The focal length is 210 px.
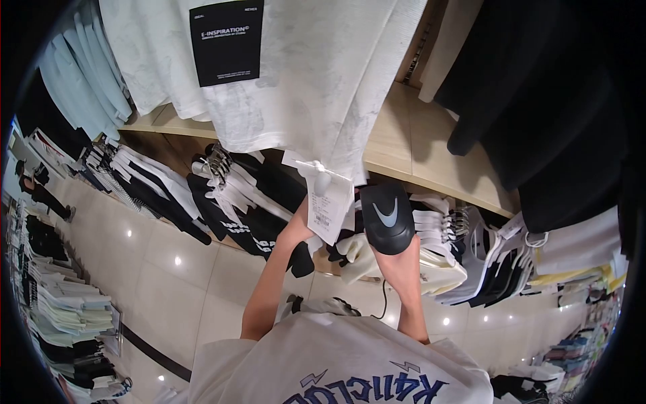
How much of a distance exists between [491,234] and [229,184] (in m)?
0.995

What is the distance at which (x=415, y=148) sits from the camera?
1.180 feet

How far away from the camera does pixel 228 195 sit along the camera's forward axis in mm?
493

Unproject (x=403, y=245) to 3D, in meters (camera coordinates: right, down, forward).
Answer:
(0.115, 0.052, 0.266)

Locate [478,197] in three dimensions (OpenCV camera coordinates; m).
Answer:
(0.333, -0.022, 0.340)

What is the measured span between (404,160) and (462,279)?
1.829 feet

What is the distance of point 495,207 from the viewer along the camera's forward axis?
341 millimetres

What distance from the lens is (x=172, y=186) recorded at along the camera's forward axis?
0.684 metres

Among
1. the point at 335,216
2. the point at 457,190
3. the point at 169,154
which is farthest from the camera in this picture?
the point at 169,154

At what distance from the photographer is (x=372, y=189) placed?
288 mm

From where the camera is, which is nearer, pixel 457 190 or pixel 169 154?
pixel 457 190

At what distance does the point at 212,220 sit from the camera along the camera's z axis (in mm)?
750

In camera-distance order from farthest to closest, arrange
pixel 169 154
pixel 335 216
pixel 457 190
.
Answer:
1. pixel 169 154
2. pixel 457 190
3. pixel 335 216

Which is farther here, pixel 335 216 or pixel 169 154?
pixel 169 154

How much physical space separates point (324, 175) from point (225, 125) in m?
0.105

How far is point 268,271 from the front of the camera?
0.369 meters

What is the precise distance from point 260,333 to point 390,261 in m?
0.287

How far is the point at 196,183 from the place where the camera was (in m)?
0.621

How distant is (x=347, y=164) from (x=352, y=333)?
0.301m

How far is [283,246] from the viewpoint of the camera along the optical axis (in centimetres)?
36.4

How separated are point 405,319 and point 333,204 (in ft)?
0.891

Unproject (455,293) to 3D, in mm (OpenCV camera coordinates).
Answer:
(640, 403, 760)
